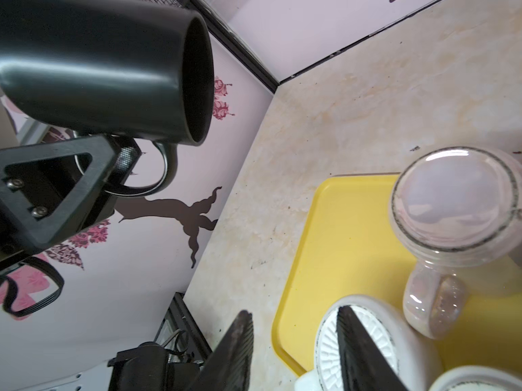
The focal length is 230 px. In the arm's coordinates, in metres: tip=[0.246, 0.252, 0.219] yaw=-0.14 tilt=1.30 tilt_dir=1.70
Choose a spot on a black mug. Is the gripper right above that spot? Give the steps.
Black mug: pixel (103, 65)
Where the gripper would land: (409, 352)
Offset right in the image ≈ -0.036 m
Offset up in the image ≈ 0.106 m
Image right, in the arm's axes = (cos(yaw), sin(yaw)) = (cos(-0.14), sin(-0.14)) = (0.990, -0.140)
Image up, in the arm's axes = (-sin(yaw), cos(yaw)) = (0.140, 0.990)
Move = offset right · image right + offset up · image up = -0.036 · (0.990, -0.140) + 0.106 · (0.140, 0.990) = (-0.021, 0.110) m
Target = tip + move = (0.246, 0.252) + (-0.021, 0.110) = (0.225, 0.362) m
Length of the move = √((-0.021)² + 0.110²) = 0.112 m
Lined up (within 0.02 m)? 0.112 ≥ 0.02, so no
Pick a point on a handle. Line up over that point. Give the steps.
Handle: pixel (435, 292)
Where the gripper would land: (409, 352)
Offset right in the image ≈ 0.032 m
Offset up in the image ≈ 0.028 m
Image right, in the arm's axes = (cos(yaw), sin(yaw)) = (cos(-0.14), sin(-0.14)) = (0.990, -0.140)
Image up, in the arm's axes = (-sin(yaw), cos(yaw)) = (0.140, 0.990)
Move = offset right · image right + offset up · image up = 0.032 · (0.990, -0.140) + 0.028 · (0.140, 0.990) = (0.036, 0.023) m
Target = tip + move = (0.246, 0.252) + (0.036, 0.023) = (0.282, 0.275) m
Length of the move = √(0.036² + 0.023²) = 0.043 m
Lined up already (within 0.02 m)? 0.043 ≥ 0.02, so no
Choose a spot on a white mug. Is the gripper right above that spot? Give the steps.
White mug: pixel (464, 195)
Where the gripper would land: (409, 352)
Offset right in the image ≈ 0.075 m
Offset up in the image ≈ 0.069 m
Image right, in the arm's axes = (cos(yaw), sin(yaw)) = (cos(-0.14), sin(-0.14)) = (0.990, -0.140)
Image up, in the arm's axes = (-sin(yaw), cos(yaw)) = (0.140, 0.990)
Move = offset right · image right + offset up · image up = 0.075 · (0.990, -0.140) + 0.069 · (0.140, 0.990) = (0.084, 0.058) m
Target = tip + move = (0.246, 0.252) + (0.084, 0.058) = (0.330, 0.310) m
Length of the move = √(0.084² + 0.058²) = 0.102 m
Lined up (within 0.02 m)? 0.102 ≥ 0.02, so no
